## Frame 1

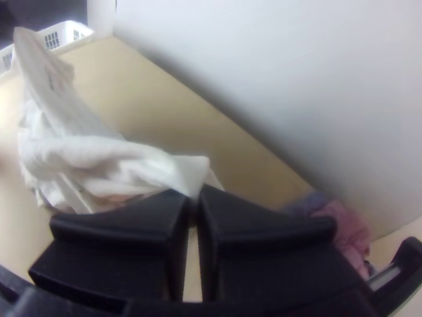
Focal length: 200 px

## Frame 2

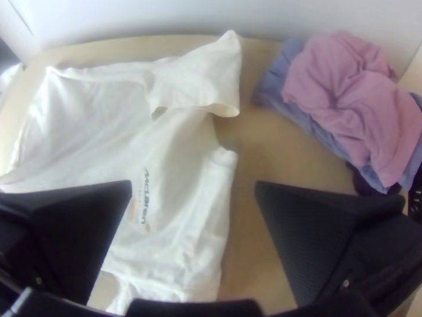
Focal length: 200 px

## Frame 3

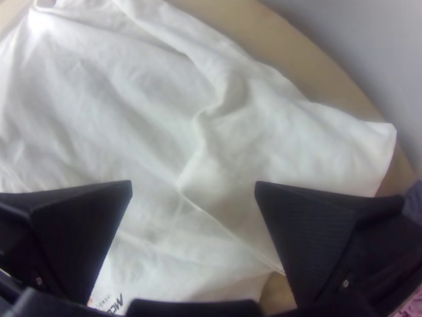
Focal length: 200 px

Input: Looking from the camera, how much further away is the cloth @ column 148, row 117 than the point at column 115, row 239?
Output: Around 2.2 cm.
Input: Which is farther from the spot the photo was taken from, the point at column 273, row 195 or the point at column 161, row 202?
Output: The point at column 161, row 202.
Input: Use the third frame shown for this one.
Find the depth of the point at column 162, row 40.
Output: Around 18.5 cm.
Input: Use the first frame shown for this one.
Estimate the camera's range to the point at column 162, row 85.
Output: Around 56.4 cm.
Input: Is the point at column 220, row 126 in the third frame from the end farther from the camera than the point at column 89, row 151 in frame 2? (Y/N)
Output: Y.
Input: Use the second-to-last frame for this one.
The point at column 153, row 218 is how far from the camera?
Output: Around 24.4 cm.
